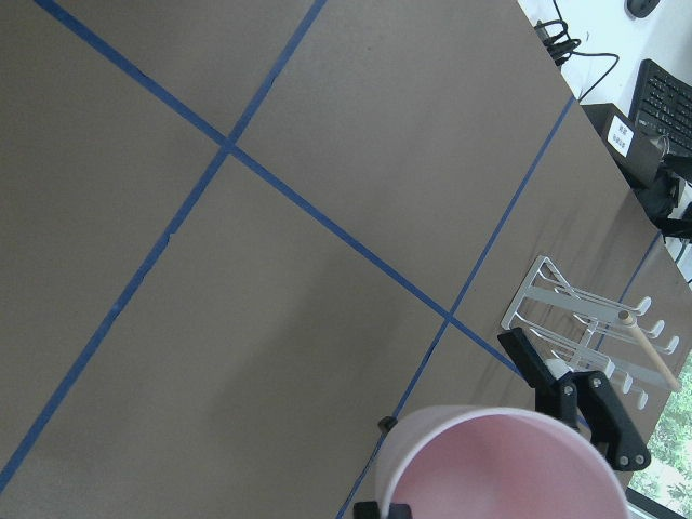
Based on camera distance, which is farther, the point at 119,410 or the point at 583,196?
the point at 583,196

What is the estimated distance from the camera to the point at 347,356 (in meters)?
0.623

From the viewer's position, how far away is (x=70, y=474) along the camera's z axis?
46.6 centimetres

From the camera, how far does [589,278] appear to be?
0.894 metres

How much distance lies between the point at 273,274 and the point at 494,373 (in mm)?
433

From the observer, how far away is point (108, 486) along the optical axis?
488 mm

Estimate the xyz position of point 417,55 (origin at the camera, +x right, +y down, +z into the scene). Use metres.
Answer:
(0.084, -0.246, 0.598)

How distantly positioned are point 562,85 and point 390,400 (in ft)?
1.738

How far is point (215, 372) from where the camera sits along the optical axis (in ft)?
1.735

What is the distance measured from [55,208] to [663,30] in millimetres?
1207

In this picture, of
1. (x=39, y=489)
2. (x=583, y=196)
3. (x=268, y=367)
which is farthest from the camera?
(x=583, y=196)

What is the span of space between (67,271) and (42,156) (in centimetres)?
9.8

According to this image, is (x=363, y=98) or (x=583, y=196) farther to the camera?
(x=583, y=196)

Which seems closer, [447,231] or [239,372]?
[239,372]

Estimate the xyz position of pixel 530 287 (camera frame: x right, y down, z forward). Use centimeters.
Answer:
(28.3, 3.8, 77.7)

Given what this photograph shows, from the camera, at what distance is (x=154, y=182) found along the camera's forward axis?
459 mm

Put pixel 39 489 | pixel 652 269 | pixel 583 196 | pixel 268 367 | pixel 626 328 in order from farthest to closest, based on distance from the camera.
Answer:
pixel 652 269
pixel 583 196
pixel 626 328
pixel 268 367
pixel 39 489

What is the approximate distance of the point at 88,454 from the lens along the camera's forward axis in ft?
1.547

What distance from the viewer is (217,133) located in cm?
48.4

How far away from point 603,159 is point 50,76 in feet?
2.655

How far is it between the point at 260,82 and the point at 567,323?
26.51 inches

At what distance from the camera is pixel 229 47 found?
47.5 cm

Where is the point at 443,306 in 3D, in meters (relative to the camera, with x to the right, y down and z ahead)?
(0.135, 0.062, 0.702)
